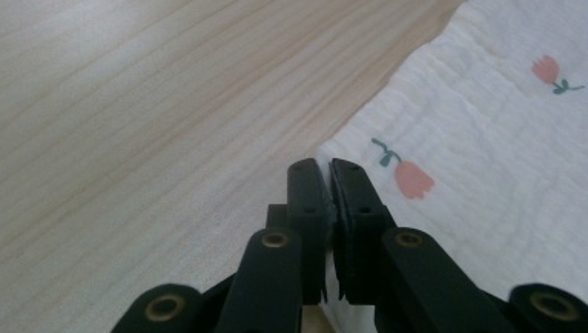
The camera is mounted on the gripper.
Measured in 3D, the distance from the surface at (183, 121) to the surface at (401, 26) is 114 millimetres.
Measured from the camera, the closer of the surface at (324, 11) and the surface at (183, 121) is the surface at (183, 121).
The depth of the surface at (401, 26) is 163 millimetres.
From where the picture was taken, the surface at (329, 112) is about 133 millimetres away.
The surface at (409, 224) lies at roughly 116 millimetres from the camera.
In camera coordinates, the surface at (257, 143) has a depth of 122 millimetres.
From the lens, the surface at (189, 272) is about 99 millimetres away.
